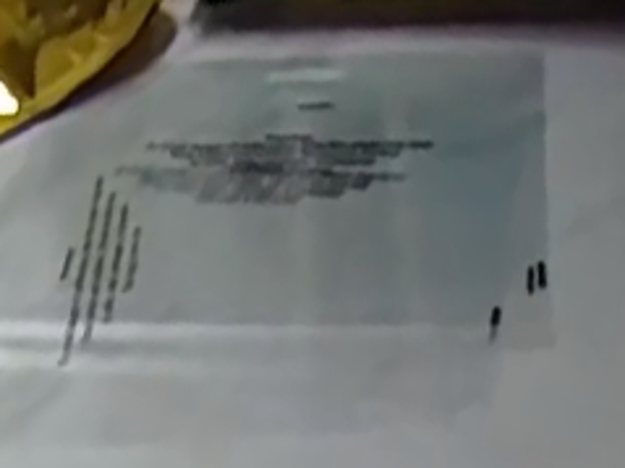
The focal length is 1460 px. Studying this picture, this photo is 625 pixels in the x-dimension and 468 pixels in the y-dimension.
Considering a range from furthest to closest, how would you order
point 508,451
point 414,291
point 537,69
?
point 537,69 > point 414,291 > point 508,451

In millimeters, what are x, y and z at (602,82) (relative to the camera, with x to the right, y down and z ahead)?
(117, -61, 596)

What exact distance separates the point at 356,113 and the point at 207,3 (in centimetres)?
12.5

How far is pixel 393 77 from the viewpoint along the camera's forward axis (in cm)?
62.3

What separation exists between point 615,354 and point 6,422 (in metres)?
0.193

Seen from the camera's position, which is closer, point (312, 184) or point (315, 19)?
point (312, 184)

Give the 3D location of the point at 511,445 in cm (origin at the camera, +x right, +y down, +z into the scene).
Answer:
(5.8, 6.2, 42.8)

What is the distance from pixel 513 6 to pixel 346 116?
10.2 cm

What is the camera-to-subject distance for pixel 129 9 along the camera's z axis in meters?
0.677

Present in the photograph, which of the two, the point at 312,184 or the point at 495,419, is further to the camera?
the point at 312,184

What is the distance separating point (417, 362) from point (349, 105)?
16.7 cm

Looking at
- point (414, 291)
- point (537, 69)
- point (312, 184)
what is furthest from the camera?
point (537, 69)

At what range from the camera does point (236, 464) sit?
1.439 ft

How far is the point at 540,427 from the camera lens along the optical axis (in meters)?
0.434

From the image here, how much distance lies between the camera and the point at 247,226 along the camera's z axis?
533 millimetres

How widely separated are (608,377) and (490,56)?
22.1 centimetres

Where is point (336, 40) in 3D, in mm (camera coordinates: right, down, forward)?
(10, -85, 644)

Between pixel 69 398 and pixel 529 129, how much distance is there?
0.738ft

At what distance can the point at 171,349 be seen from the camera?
1.581 ft

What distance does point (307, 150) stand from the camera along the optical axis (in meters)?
0.579

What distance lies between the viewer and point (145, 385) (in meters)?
0.467

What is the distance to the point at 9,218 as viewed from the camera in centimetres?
54.9

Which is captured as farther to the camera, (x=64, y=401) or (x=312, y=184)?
(x=312, y=184)
